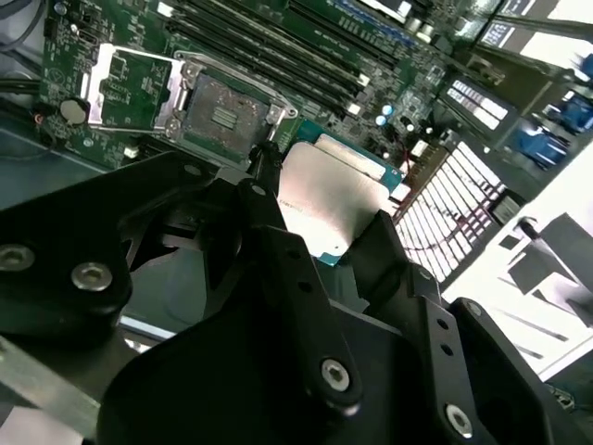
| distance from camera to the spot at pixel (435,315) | 4 inches. |
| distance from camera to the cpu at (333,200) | 6 inches. |
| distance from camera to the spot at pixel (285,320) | 3 inches. |
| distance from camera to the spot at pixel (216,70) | 11 inches. |
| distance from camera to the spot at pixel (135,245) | 4 inches. |
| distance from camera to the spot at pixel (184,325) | 9 inches. |
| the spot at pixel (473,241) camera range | 8 inches. |
